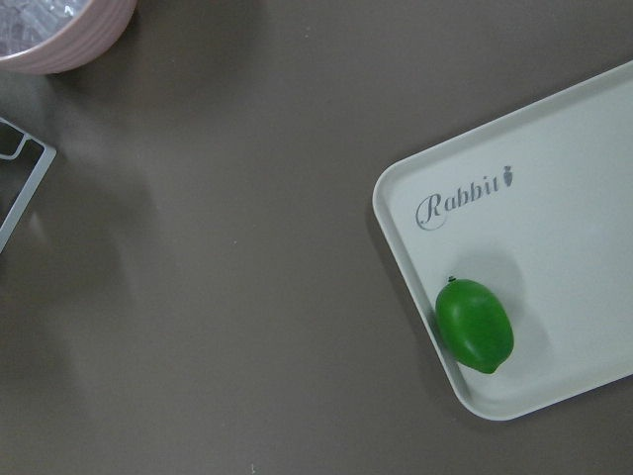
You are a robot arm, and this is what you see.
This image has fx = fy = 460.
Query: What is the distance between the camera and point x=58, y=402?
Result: 16.3 in
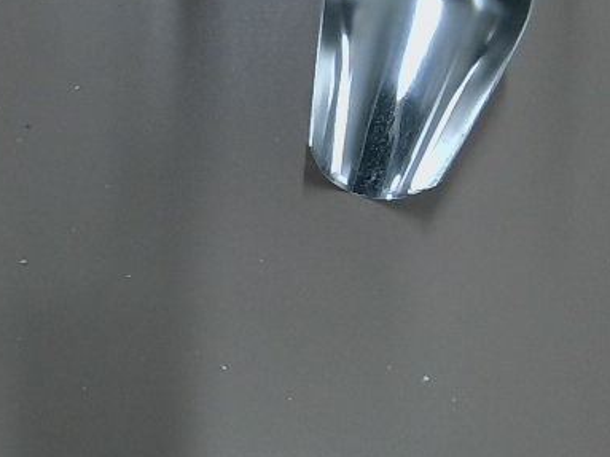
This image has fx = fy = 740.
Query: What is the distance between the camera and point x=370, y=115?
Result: 14.5 in
